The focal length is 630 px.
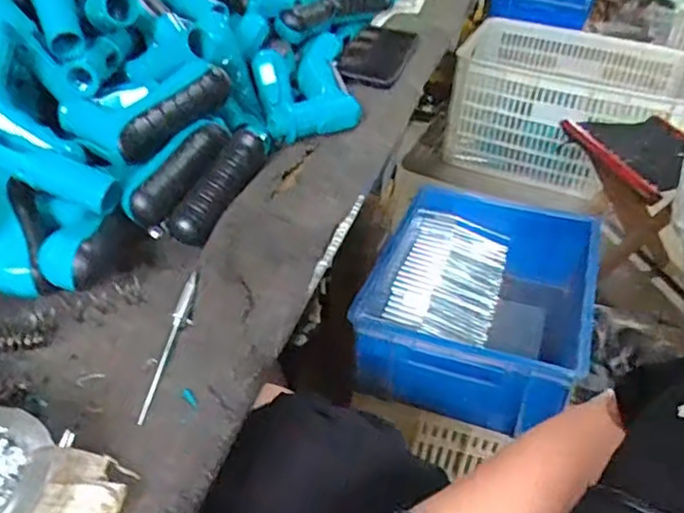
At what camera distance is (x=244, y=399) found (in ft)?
1.282

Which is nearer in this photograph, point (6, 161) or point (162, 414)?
point (162, 414)

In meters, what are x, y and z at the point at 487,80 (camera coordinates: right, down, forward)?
(0.392, -0.474, 1.685)

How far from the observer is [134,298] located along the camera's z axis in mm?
445

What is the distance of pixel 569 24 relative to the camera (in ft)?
6.990

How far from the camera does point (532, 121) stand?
5.698ft

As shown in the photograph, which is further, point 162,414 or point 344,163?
point 344,163

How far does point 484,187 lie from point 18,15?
5.207 feet

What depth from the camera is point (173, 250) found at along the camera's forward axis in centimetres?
48.8

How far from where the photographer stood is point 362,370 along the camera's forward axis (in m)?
0.762

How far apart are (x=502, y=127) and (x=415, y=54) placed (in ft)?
3.242

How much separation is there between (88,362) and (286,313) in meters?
0.135

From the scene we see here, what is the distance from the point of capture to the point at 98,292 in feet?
1.453

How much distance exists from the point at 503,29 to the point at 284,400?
1.744 meters

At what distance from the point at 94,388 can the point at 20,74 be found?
306 millimetres

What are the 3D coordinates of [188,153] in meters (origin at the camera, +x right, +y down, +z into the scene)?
(-0.121, -0.081, 0.491)

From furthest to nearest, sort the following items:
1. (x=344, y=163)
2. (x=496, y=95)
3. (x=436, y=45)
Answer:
(x=496, y=95) → (x=436, y=45) → (x=344, y=163)

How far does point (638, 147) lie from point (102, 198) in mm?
1317

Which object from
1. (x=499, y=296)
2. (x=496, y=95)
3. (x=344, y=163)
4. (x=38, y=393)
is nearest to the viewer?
(x=38, y=393)

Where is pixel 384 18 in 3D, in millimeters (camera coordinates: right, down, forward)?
(55, -304, 799)

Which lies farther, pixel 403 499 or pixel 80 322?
pixel 403 499

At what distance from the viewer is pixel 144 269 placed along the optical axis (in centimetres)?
48.2

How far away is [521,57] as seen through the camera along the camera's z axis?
6.442ft
